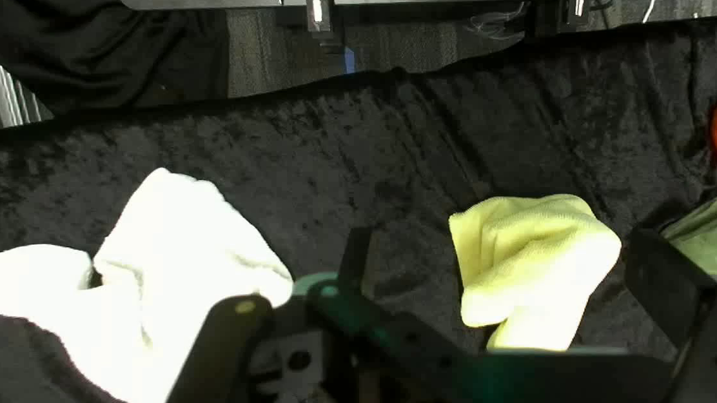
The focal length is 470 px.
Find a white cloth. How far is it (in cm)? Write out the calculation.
Pixel: (186, 256)
Endpoints: (63, 344), (228, 203)
Size in pixels = sqrt((228 - 63)^2 + (344 - 203)^2) = 217 px
True size: about 16.1 cm
Distance = focal length * true size / size in pixels = 470 * 16.1 / 217 = 34.9 cm
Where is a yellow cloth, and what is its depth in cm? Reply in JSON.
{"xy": [538, 249], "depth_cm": 32.4}
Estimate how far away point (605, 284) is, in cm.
42.2
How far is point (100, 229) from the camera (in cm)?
39.2
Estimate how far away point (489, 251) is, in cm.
35.6
